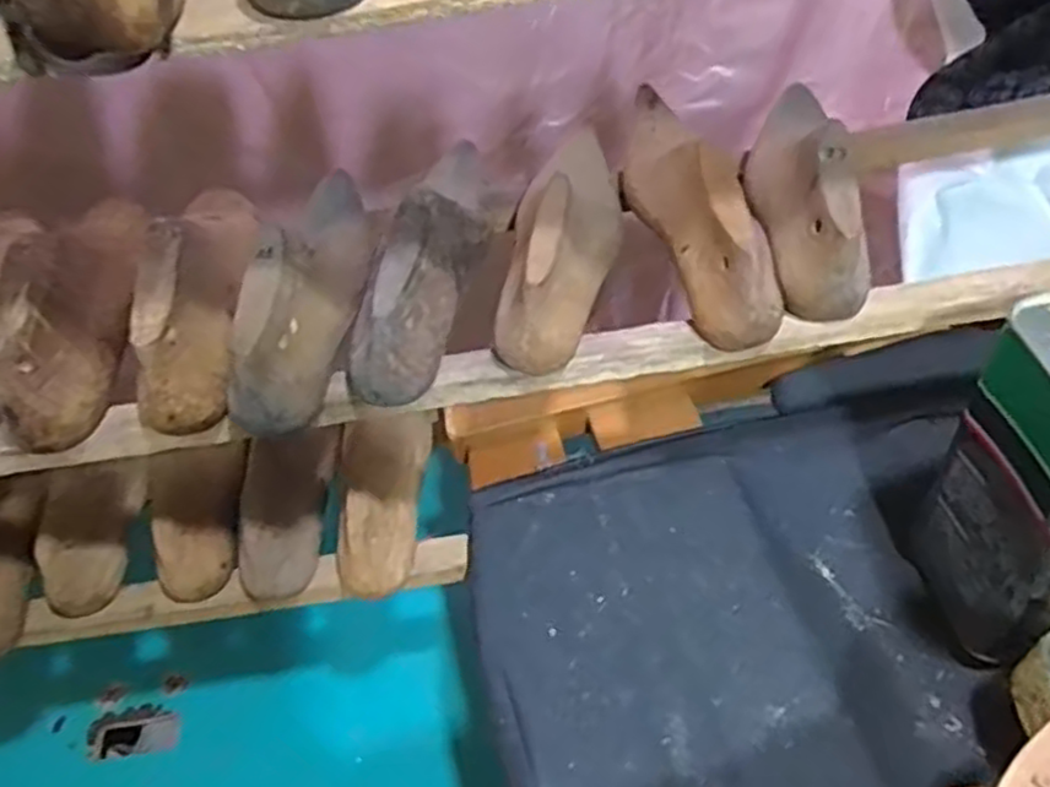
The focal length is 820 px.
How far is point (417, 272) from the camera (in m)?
0.50
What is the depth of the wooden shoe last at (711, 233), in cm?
54.1
